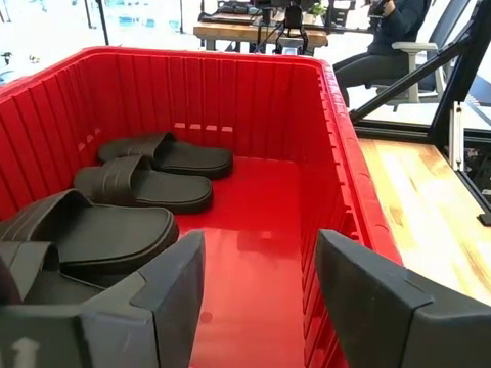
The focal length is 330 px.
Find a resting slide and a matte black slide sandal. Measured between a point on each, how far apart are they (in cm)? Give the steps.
Resting slide: pixel (108, 238), depth ≈ 34.4 cm
Matte black slide sandal: pixel (179, 157), depth ≈ 61.3 cm
Offset in the image plane ≈ 11.2 cm
Depth offset = 61.3 − 34.4 = 26.9 cm
Distance = √(offset in the image plane² + depth offset²) = √(11.2² + 26.9²) = 29.1 cm
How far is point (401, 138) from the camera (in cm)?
78.6
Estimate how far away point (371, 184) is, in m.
0.261
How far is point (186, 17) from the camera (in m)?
4.459
